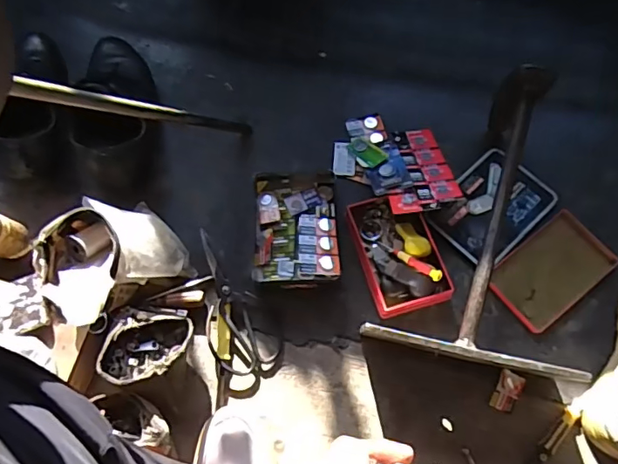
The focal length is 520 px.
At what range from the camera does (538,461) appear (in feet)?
2.01

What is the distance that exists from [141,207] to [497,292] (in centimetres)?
48.8

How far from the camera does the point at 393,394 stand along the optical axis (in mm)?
644

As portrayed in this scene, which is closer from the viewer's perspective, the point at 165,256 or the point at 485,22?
the point at 165,256

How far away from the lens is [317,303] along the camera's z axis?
0.68 m

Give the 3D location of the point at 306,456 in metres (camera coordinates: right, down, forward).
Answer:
(-0.003, 0.267, 0.618)

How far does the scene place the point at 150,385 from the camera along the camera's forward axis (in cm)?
60.9

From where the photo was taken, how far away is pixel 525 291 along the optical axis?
0.68 meters

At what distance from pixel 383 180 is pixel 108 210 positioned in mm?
354

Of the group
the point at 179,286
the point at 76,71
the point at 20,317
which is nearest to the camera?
the point at 20,317

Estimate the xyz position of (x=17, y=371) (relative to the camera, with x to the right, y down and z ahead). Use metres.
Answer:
(-0.184, 0.088, 0.323)

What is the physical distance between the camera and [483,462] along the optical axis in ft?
2.02

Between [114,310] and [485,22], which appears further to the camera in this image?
[485,22]

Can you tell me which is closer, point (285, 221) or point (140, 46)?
point (285, 221)

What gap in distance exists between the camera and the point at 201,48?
2.654ft

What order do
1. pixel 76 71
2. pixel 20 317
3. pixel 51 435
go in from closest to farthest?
pixel 51 435
pixel 20 317
pixel 76 71

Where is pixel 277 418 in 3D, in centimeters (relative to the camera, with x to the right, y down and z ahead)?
(-3.9, 22.8, 63.4)

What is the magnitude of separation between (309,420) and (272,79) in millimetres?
492

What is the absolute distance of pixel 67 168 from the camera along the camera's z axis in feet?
2.31

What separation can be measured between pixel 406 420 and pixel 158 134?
51.2 cm

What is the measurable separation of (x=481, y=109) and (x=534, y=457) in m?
0.47

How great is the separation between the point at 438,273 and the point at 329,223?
159 mm

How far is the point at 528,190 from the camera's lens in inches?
28.04
